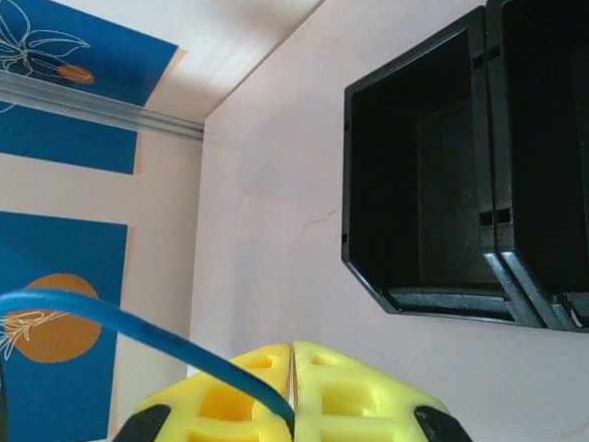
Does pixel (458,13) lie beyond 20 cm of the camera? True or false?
True
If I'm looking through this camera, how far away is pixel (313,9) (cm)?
~53.4 cm
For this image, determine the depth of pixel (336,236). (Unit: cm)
~43.1 cm
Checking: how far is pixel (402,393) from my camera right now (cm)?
~6.7 cm
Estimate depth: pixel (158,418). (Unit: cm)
~6.0 cm
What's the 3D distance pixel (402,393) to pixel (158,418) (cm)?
~4.0 cm
